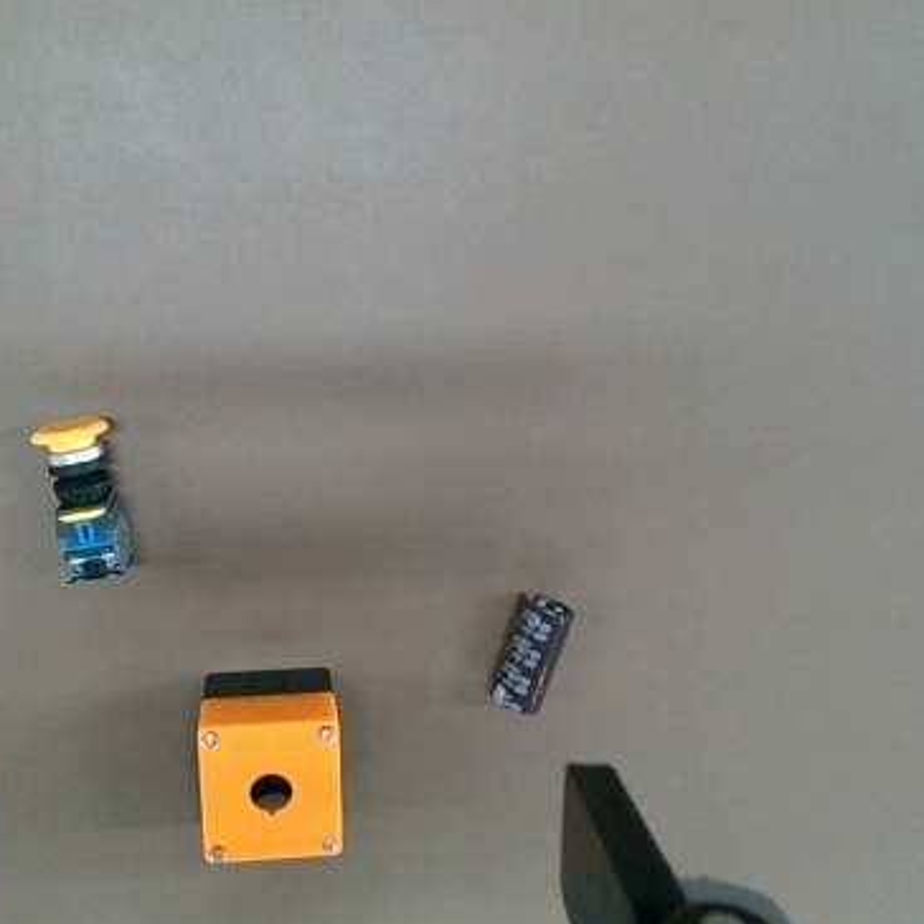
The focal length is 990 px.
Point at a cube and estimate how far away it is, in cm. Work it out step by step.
Pixel: (270, 770)
Edge pixels: (265, 685), (276, 862)
Span in pixels = √((276 - 265)² + (862 - 685)²) = 177 px
True span ≈ 9.0 cm
Distance from the camera = focal length × true span / span in pixels = 990 × 9.0 / 177 = 50.3 cm
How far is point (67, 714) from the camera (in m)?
0.552
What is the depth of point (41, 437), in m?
0.495
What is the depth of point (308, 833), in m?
0.511
